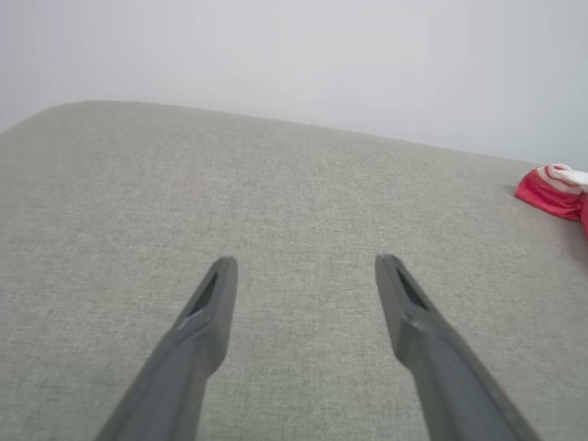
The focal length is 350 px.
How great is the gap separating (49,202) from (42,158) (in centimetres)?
7.5

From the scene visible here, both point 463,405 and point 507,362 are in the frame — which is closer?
point 463,405

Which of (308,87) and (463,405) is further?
(308,87)

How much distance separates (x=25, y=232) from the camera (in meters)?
0.246

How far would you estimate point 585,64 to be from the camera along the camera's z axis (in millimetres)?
508

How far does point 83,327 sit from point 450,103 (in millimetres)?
564

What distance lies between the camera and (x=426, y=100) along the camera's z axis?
54.1 cm

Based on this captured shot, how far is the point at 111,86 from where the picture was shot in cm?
52.0

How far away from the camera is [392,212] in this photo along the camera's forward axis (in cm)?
29.9

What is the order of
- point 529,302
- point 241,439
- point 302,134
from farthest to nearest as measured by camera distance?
1. point 302,134
2. point 529,302
3. point 241,439

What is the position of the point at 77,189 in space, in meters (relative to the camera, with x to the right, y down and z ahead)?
(-0.175, -0.025, 0.285)

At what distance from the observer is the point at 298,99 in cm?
53.9

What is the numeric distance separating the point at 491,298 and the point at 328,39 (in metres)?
0.406

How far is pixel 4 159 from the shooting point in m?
0.313

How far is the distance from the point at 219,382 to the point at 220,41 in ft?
1.499

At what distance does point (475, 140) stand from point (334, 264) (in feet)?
1.561

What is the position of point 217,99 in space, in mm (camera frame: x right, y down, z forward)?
(-118, -187, 537)

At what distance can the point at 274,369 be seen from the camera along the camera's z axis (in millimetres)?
191

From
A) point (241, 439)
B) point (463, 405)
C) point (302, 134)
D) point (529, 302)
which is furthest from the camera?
point (302, 134)

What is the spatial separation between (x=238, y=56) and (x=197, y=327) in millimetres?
498

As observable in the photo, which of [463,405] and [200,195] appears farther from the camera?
[200,195]

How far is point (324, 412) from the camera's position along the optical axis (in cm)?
18.0

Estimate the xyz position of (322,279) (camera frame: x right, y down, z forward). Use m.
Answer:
(0.019, 0.040, 0.237)
